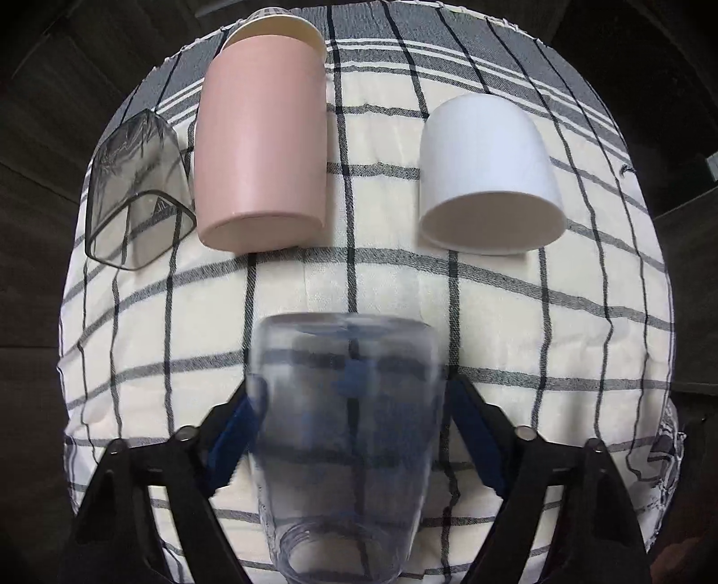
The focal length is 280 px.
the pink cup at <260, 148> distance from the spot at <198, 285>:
9cm.
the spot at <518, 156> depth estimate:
8cm.
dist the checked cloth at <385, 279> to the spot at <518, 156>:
9cm.
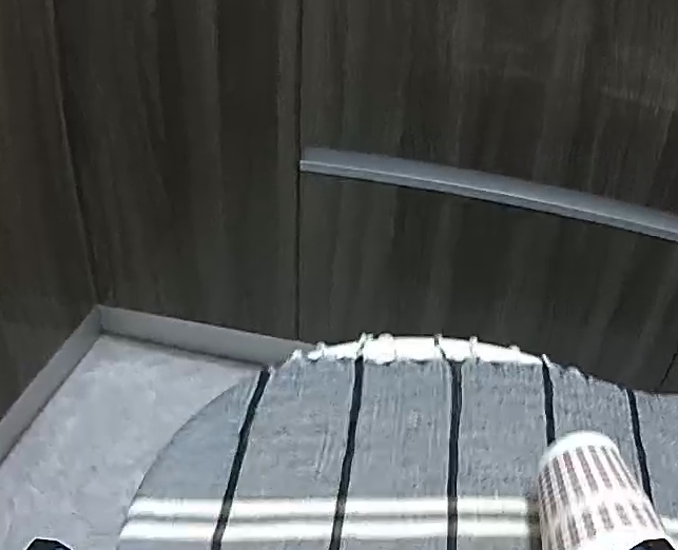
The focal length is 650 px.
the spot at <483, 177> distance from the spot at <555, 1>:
25cm.
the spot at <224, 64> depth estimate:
84cm.
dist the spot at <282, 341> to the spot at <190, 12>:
55cm.
